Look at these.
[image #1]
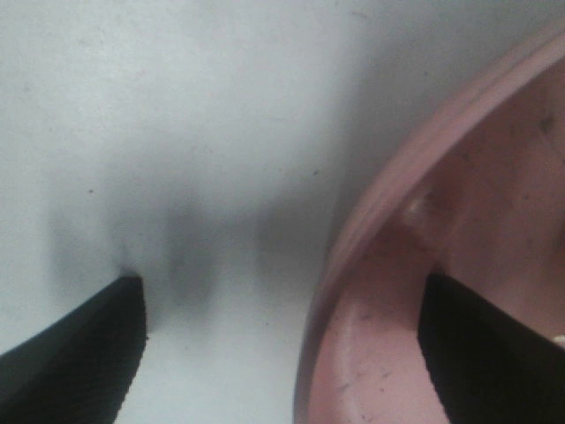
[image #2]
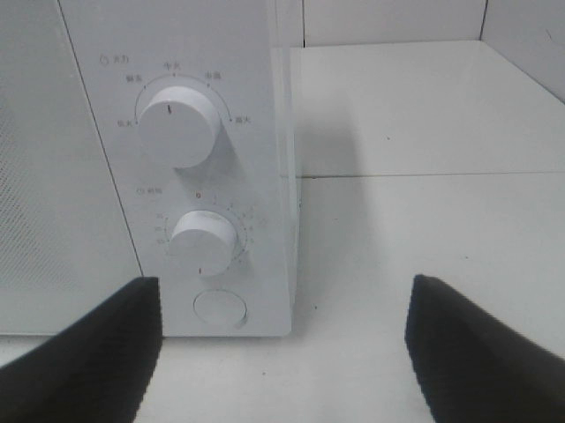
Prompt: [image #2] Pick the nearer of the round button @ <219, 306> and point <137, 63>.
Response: point <137, 63>

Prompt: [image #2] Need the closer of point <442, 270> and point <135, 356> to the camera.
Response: point <135, 356>

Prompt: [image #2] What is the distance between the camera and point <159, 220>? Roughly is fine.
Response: 26 cm

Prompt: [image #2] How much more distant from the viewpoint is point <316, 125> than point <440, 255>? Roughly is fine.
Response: 26 cm

